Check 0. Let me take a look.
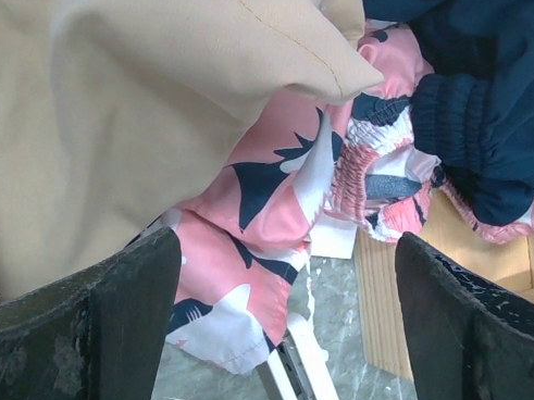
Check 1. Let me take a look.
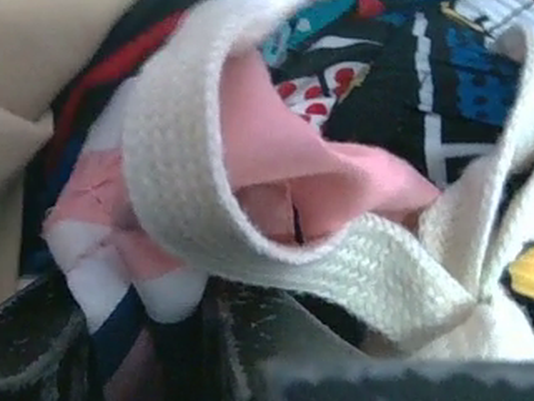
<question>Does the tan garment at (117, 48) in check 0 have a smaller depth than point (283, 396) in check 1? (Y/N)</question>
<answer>N</answer>
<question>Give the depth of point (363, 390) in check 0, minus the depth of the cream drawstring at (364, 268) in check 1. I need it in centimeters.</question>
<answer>25.9 centimeters</answer>
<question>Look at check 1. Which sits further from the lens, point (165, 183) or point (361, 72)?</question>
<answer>point (361, 72)</answer>
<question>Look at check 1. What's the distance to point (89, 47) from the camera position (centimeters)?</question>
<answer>12.6 centimeters</answer>
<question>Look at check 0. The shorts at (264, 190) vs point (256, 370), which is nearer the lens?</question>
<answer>the shorts at (264, 190)</answer>
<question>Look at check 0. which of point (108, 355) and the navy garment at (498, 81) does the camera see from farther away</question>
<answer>the navy garment at (498, 81)</answer>
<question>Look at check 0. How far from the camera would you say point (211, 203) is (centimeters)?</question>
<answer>25.8 centimeters</answer>
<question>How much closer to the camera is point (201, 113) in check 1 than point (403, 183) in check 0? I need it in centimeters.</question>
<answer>21.1 centimeters</answer>
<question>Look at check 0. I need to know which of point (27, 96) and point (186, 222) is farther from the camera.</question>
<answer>point (186, 222)</answer>
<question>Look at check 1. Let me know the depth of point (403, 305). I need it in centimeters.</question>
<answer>11.5 centimeters</answer>
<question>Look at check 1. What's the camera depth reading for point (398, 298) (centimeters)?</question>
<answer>11.4 centimeters</answer>
